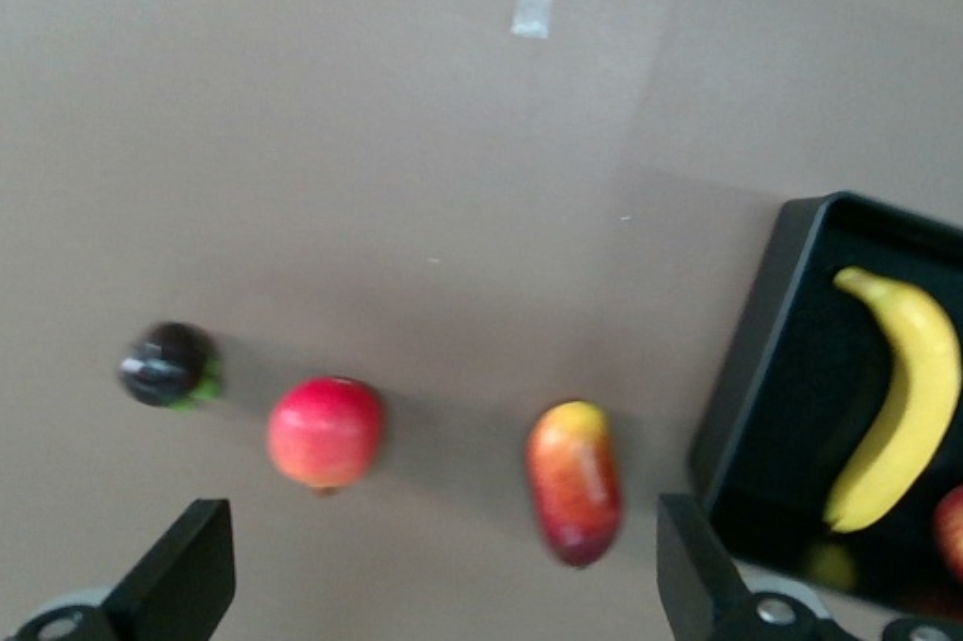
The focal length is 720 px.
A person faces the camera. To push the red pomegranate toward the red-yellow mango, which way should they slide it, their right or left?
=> left
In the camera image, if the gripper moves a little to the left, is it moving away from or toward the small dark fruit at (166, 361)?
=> toward
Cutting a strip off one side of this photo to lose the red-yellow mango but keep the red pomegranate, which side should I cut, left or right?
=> right
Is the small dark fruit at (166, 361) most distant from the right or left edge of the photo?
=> right
